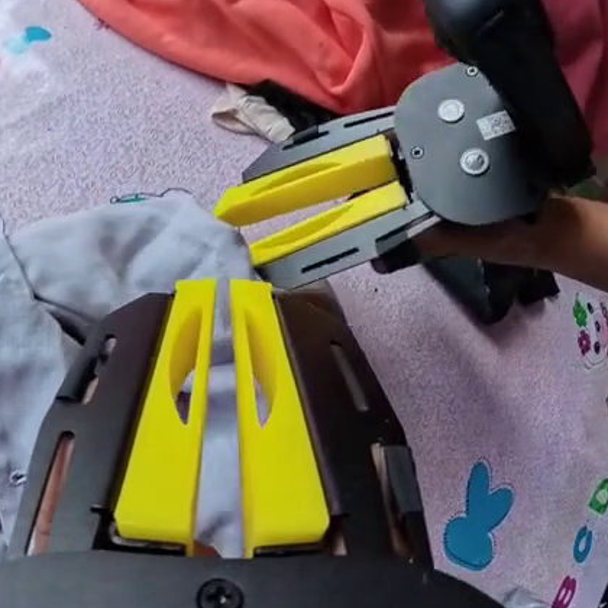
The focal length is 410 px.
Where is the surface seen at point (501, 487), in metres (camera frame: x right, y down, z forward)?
(0.201, 0.175, 0.361)

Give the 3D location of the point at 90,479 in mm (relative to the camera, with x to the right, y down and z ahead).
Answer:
(-37, 32, 62)

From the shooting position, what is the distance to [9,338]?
0.580 feet

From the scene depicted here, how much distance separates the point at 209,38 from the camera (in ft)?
1.102

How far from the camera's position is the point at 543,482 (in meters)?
0.386

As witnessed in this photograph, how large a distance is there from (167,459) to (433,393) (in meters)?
0.319

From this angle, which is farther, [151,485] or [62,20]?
[62,20]

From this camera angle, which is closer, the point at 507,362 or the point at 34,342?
the point at 34,342

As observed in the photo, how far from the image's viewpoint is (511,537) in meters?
0.351

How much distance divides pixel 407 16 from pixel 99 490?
448 millimetres

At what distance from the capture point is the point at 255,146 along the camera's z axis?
1.146 ft

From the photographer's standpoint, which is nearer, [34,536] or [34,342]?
[34,536]

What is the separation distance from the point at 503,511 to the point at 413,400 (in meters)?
0.162

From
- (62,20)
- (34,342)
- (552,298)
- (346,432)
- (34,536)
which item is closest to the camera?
(34,536)

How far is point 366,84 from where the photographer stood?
1.094ft

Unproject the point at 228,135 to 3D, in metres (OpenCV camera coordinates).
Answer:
(-0.064, -0.151, 0.341)

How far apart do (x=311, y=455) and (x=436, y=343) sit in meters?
0.315

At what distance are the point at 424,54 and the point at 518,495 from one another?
1.456 feet

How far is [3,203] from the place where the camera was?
0.794 ft

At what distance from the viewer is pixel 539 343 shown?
435 millimetres

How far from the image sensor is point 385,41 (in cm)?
32.1

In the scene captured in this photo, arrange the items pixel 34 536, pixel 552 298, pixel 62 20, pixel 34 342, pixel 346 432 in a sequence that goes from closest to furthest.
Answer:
pixel 34 536 → pixel 346 432 → pixel 34 342 → pixel 62 20 → pixel 552 298
